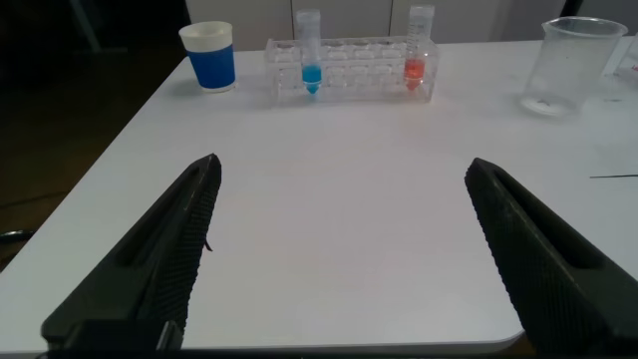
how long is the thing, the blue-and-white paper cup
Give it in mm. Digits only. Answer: 105
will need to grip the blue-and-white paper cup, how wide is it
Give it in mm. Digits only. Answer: 63
